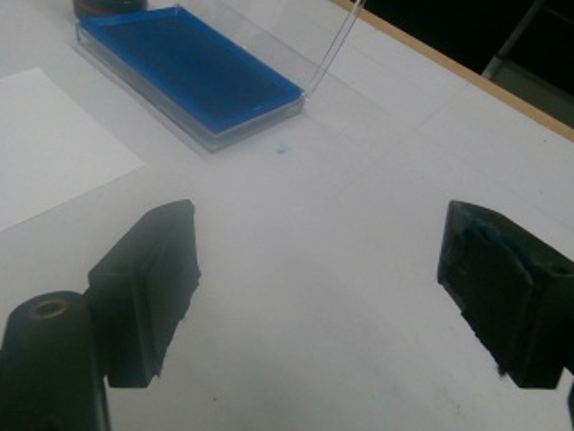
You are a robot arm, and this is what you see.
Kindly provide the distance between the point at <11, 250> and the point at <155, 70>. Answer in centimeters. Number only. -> 13.7
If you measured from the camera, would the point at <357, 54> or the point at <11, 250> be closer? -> point at <11, 250>
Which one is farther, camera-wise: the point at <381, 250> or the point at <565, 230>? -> point at <565, 230>
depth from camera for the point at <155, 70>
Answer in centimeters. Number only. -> 24.1
